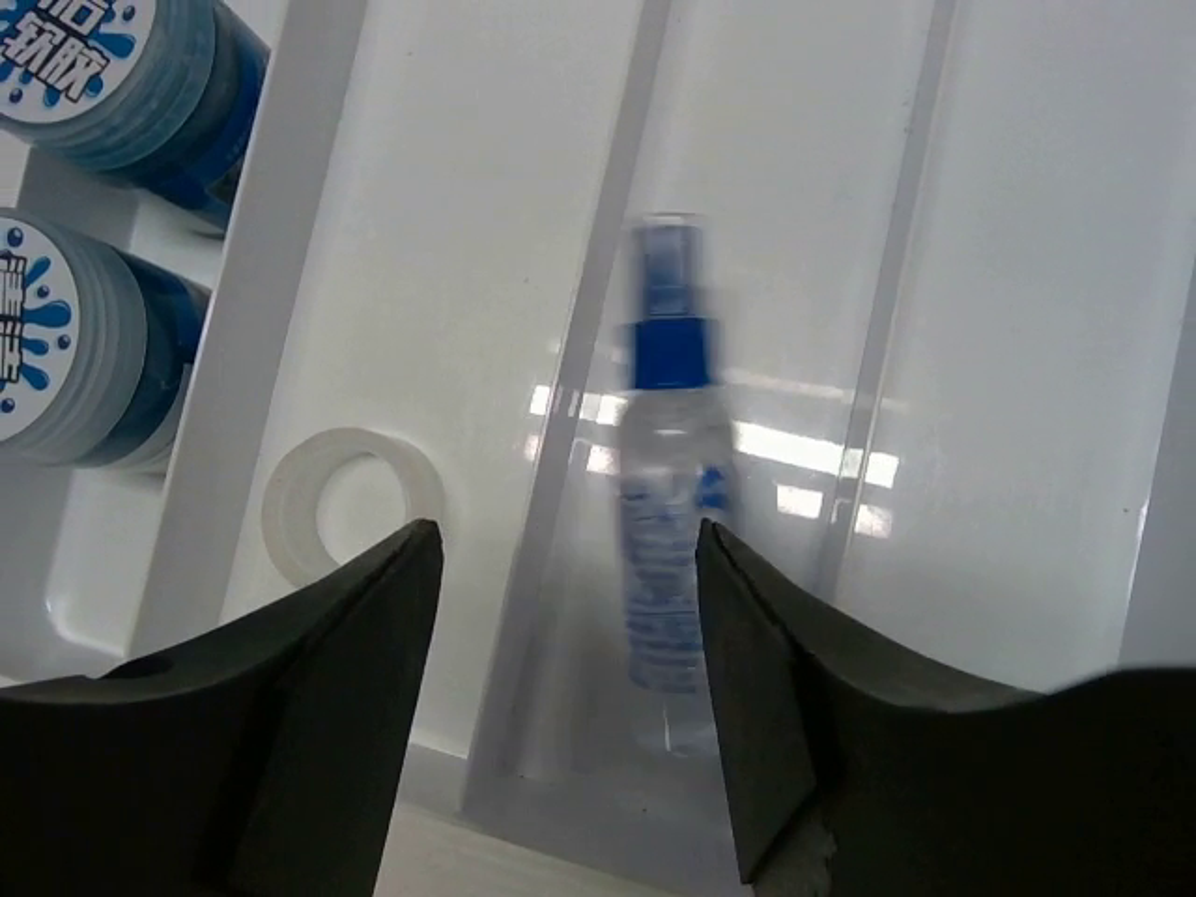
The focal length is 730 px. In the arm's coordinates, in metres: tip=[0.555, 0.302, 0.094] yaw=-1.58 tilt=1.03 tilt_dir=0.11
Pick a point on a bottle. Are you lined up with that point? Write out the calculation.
Bottle: pixel (675, 428)
Spot straight below the gripper: (619, 545)
Error right in the picture: about 0.017 m
Error up in the picture: about 0.033 m
Picture right, in the arm's axes = (cos(yaw), sin(yaw)) = (cos(-1.58), sin(-1.58)) = (-0.009, -1.000)
Picture up, in the arm's axes = (-sin(yaw), cos(yaw)) = (1.000, -0.009)
Move = error right * picture right + error up * picture up = 0.017 * (-0.009, -1.000) + 0.033 * (1.000, -0.009) = (0.033, -0.017) m
New position = tip + move = (0.555, 0.302) + (0.033, -0.017) = (0.588, 0.285) m
Length of the move = sqrt(0.033^2 + (-0.017)^2) = 0.037 m
Lined up (within 0.02 m)? 0.037 >= 0.02, so no
